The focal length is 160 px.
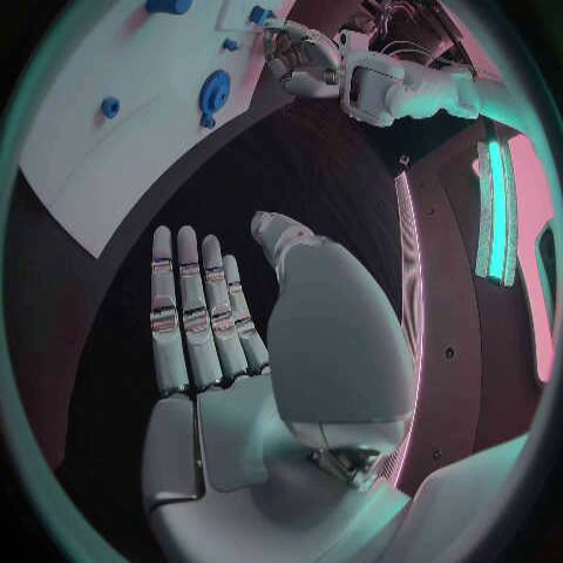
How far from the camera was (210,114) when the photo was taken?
18.3 centimetres

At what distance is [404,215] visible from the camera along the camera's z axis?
187.2 centimetres

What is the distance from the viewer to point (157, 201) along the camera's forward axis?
223mm

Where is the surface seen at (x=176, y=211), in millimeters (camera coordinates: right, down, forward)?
(-207, -113, 270)

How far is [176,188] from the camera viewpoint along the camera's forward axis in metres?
0.26

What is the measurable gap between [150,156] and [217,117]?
155mm

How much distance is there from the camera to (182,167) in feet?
0.81

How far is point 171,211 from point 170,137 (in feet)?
0.44

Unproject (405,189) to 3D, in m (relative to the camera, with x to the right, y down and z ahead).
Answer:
(2.093, -1.207, 1.932)

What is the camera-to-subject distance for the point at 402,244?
1.79 metres

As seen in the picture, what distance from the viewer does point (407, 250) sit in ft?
5.59

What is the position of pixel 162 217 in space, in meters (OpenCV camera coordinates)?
(-0.225, -0.098, 0.248)

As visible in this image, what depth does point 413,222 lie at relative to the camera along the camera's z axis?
170.6 cm

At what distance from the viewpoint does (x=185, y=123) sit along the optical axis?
16.5cm
